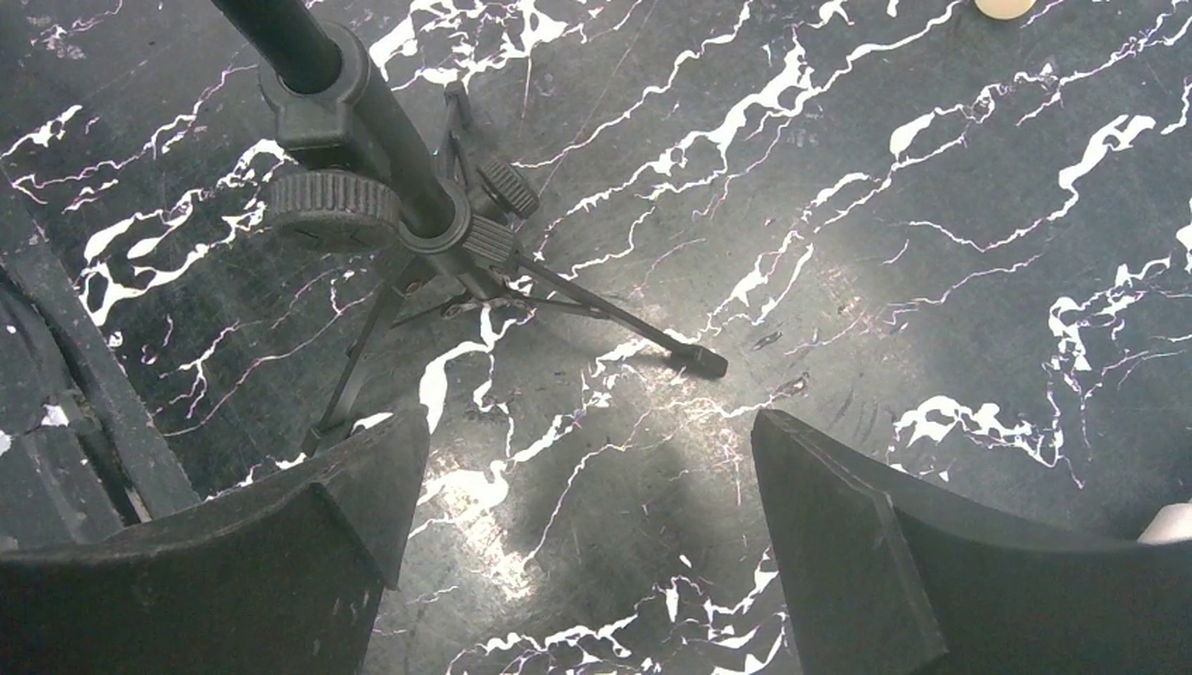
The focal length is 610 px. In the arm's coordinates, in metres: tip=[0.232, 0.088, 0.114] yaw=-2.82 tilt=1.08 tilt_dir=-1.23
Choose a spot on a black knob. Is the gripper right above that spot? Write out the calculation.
Black knob: at (333, 211)
Where the gripper would land: (596, 442)
Error right in the image: about -0.040 m
Error up in the image: about 0.030 m
Image right, in the arm's axes = (cos(yaw), sin(yaw)) = (cos(-2.82), sin(-2.82)) = (-0.949, -0.316)
Image up, in the arm's axes = (-sin(yaw), cos(yaw)) = (0.316, -0.949)
Move = error right * image right + error up * image up = -0.040 * (-0.949, -0.316) + 0.030 * (0.316, -0.949) = (0.047, -0.016) m
Goal = tip + move = (0.232, 0.088) + (0.047, -0.016) = (0.279, 0.072) m
Distance to move = sqrt(0.047^2 + (-0.016)^2) = 0.050 m
Lined up (within 0.02 m)? 0.050 >= 0.02, so no
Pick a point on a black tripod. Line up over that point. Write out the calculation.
Black tripod: at (370, 197)
Where the gripper would land: (596, 442)
Error right in the image: about -0.035 m
Error up in the image: about 0.034 m
Image right, in the arm's axes = (cos(yaw), sin(yaw)) = (cos(-2.82), sin(-2.82)) = (-0.949, -0.316)
Image up, in the arm's axes = (-sin(yaw), cos(yaw)) = (0.316, -0.949)
Move = error right * image right + error up * image up = -0.035 * (-0.949, -0.316) + 0.034 * (0.316, -0.949) = (0.044, -0.021) m
Goal = tip + move = (0.232, 0.088) + (0.044, -0.021) = (0.276, 0.067) m
Distance to move = sqrt(0.044^2 + (-0.021)^2) = 0.049 m
Lined up to begin with (within 0.02 m)? 0.049 >= 0.02, so no
